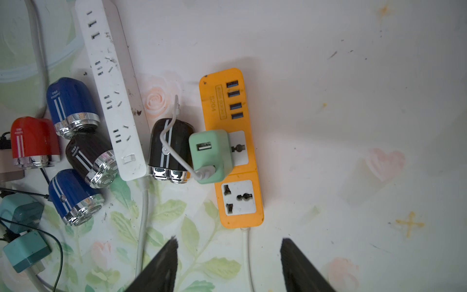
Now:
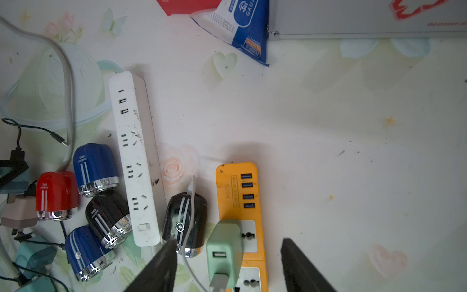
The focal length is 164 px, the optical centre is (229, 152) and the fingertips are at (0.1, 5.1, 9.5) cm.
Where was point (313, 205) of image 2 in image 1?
[305, 116]
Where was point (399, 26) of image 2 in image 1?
out of view
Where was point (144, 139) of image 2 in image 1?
[120, 64]
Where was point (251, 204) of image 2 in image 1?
[239, 114]
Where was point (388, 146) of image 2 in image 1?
[383, 39]
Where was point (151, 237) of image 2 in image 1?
[137, 168]
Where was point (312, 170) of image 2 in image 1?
[302, 78]
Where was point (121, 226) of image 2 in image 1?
[105, 160]
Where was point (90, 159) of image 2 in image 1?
[64, 94]
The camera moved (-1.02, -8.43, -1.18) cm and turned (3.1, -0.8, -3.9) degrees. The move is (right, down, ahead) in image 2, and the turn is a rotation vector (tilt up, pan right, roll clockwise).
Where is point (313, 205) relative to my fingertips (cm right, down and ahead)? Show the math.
In image 1: (305, 116)
Lens distortion: small, but non-square pixels can throw off triangulation
Estimated depth ≈ 20.4 cm
Right of the camera ≈ 10.5 cm
Down from the camera ≈ 6.1 cm
Offset = (right, down, depth) − fingertips = (10.5, 6.1, 20.4) − (0.1, 5.1, 9.5) = (10.4, 1.0, 10.9) cm
Between the fingers? no
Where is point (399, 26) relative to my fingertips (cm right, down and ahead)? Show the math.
In image 1: out of view, so can't triangulate
Estimated depth ≈ 17.7 cm
Right of the camera ≈ 18.4 cm
Down from the camera ≈ -12.7 cm
Offset = (right, down, depth) − fingertips = (18.4, -12.7, 17.7) − (0.1, 5.1, 9.5) = (18.3, -17.8, 8.2) cm
Between the fingers? no
